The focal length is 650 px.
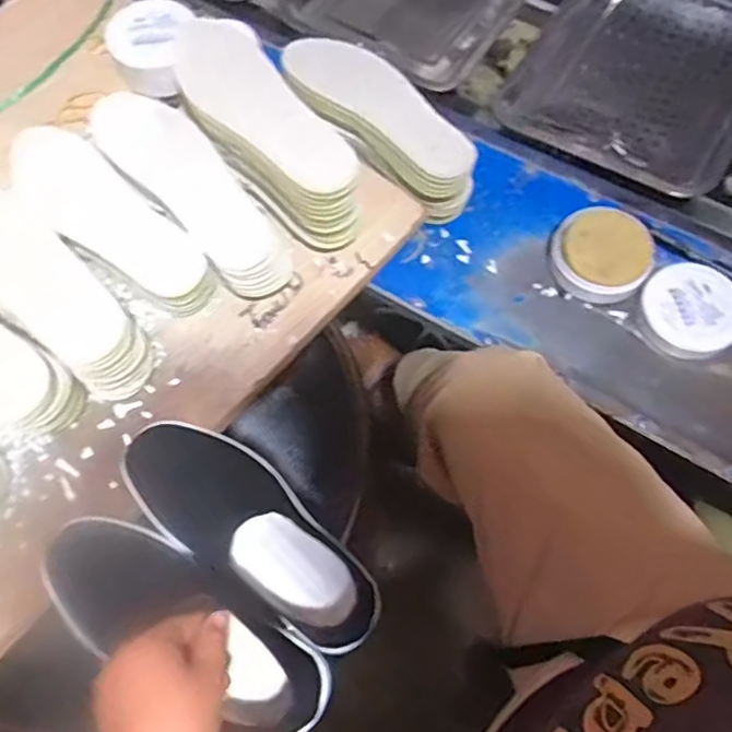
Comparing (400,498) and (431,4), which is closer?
(400,498)

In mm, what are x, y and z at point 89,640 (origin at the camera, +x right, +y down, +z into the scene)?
(-228, 226, 535)

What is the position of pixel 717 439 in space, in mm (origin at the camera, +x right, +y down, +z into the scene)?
(343, 72, 635)

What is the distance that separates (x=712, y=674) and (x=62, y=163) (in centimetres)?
67.6

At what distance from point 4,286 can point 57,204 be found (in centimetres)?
9.4

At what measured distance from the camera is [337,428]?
109.2cm

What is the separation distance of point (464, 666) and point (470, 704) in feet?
0.195

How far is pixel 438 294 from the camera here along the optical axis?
2.371 feet

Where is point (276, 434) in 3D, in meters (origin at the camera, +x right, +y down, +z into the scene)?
(-0.146, 0.112, 1.068)

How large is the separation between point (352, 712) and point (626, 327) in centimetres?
78.3

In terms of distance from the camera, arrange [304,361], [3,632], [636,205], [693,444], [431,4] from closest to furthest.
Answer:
[3,632] < [693,444] < [636,205] < [304,361] < [431,4]

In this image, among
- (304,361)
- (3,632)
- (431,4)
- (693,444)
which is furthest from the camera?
(431,4)

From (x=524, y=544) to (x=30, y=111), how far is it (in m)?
0.724

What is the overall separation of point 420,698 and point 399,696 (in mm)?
36

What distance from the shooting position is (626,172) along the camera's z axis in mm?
728

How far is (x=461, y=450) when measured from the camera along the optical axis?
58.5cm

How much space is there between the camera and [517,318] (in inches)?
27.99

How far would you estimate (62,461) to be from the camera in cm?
59.9

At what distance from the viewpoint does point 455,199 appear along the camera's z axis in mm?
704

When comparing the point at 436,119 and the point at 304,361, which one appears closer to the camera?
the point at 436,119

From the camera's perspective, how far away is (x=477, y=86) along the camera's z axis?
1594 mm

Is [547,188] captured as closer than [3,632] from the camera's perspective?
No

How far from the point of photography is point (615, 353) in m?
0.688
